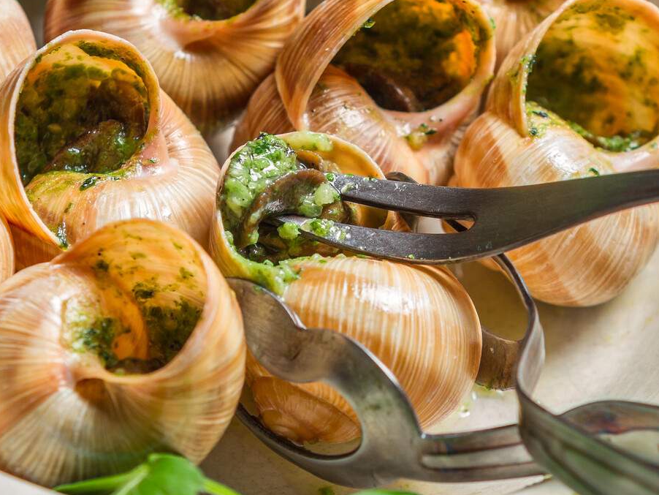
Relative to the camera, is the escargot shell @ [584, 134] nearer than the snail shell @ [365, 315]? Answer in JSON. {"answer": false}
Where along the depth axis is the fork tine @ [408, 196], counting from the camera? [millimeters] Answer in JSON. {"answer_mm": 187}
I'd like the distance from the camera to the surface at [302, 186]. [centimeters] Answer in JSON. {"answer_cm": 18.6}
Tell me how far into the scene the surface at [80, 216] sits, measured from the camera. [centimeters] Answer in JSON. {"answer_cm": 18.4}
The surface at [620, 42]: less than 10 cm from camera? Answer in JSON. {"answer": false}
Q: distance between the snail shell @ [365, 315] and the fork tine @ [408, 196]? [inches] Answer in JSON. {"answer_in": 0.7}
